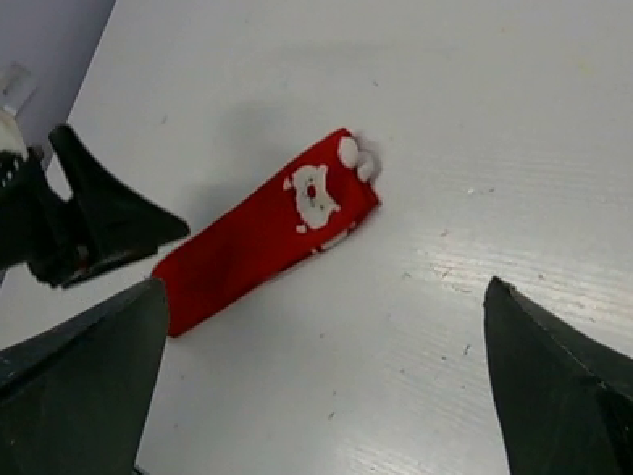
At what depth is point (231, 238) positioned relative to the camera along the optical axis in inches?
21.65

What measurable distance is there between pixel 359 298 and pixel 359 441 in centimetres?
9.7

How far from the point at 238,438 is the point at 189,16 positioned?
46.9 cm

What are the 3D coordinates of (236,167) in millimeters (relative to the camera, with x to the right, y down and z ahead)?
(-73, -64, 583)

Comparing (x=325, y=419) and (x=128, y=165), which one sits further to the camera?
(x=128, y=165)

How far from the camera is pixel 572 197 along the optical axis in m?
0.371

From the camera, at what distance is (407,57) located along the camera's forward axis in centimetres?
48.8

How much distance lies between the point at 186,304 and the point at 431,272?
0.799 ft

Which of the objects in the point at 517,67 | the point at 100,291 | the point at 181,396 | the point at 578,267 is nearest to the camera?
the point at 578,267

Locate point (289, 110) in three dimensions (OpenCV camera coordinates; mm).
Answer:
(-23, -112, 559)

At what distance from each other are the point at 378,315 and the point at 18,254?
0.827 ft

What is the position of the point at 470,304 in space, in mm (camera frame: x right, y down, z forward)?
(97, 42, 395)

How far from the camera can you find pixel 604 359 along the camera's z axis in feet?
0.312

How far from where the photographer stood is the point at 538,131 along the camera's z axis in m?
0.397

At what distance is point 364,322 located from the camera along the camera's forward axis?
0.443 m

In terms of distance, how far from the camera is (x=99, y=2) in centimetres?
88.5

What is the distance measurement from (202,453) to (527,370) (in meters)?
0.439

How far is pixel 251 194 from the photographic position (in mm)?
549

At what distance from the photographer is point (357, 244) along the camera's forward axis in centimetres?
46.6

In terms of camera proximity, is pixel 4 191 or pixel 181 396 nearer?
pixel 4 191

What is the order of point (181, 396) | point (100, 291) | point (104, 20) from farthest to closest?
point (104, 20) > point (100, 291) > point (181, 396)

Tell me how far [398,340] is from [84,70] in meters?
0.667

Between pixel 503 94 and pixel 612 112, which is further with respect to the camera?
pixel 503 94
